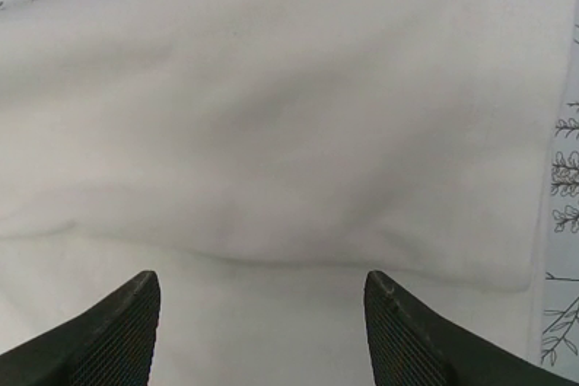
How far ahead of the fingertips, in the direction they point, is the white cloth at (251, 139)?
0.063 meters
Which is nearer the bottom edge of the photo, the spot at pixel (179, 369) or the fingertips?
the spot at pixel (179, 369)
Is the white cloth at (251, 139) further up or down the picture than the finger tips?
up
